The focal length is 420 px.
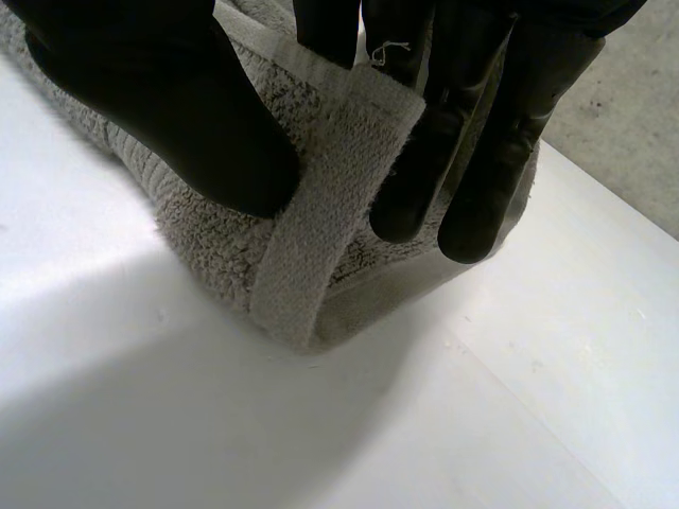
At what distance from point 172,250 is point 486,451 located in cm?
12.2

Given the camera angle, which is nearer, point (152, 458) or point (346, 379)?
point (152, 458)

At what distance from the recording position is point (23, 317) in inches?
3.93

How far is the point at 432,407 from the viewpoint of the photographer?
140 millimetres

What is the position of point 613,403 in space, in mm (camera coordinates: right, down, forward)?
(130, 72, 194)

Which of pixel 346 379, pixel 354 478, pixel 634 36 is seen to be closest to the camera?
pixel 354 478

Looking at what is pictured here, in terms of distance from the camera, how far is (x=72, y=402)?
0.303 feet

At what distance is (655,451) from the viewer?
18.3 centimetres

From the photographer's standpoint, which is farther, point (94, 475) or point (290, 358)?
point (290, 358)

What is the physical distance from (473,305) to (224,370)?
126mm

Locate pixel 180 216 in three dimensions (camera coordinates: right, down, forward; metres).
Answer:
(-0.049, -0.011, 0.131)

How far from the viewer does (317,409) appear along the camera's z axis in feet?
0.391

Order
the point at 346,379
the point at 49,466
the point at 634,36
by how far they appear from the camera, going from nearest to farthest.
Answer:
1. the point at 49,466
2. the point at 346,379
3. the point at 634,36

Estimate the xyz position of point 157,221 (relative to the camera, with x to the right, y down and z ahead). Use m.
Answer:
(-0.059, -0.010, 0.138)

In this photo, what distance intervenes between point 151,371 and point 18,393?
0.088ft

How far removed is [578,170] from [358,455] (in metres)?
0.593

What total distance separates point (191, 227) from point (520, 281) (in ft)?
0.610

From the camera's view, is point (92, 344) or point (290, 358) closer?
point (92, 344)

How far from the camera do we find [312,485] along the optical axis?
0.104 m

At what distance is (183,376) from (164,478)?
0.024m

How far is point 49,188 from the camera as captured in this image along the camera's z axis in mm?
130

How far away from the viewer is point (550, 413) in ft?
0.548

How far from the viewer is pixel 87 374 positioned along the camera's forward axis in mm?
97
